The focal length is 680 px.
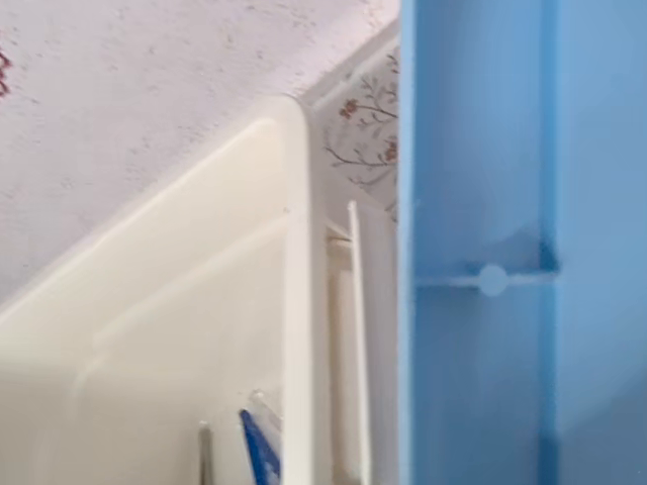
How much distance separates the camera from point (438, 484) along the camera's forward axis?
98 millimetres

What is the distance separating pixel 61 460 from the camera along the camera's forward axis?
18.82 inches

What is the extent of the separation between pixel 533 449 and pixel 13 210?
30.24 inches

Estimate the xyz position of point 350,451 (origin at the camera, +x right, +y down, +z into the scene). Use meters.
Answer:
(0.010, 0.060, 0.210)

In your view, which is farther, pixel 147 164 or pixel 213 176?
pixel 147 164

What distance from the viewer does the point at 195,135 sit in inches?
27.55

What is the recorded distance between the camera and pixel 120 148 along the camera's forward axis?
710 mm

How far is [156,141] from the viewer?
0.705 meters

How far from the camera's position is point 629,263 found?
0.098 m

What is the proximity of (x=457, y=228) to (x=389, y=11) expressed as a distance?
52.0 centimetres

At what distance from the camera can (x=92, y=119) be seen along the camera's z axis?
67.9 centimetres

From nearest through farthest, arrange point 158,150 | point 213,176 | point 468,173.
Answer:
point 468,173 → point 213,176 → point 158,150

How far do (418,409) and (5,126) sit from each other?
2.204 ft

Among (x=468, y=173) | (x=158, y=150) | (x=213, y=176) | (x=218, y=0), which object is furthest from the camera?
(x=158, y=150)

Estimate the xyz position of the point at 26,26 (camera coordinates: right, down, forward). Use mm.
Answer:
(-238, -166, 593)

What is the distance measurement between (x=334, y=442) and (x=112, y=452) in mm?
333

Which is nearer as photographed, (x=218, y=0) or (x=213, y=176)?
(x=213, y=176)

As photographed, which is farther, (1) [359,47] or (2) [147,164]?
(2) [147,164]

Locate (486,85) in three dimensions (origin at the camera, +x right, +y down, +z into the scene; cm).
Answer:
(2.4, -2.2, 9.7)

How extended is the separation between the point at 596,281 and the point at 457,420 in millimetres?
29

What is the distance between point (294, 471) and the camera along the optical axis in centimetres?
20.8

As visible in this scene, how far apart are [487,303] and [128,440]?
459mm

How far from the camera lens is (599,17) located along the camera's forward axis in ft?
0.314
